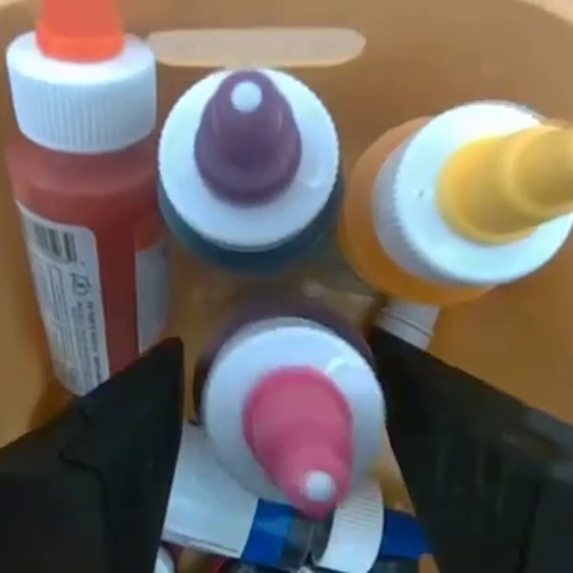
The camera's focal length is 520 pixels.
Q1. The distance from the gripper fingertips to the pink-tipped bottle is what? Measure in cm.
A1. 3.5

Q2. how far left-right is the food coloring bottles relative to the hand
Measure in cm.
A2. left 0.8

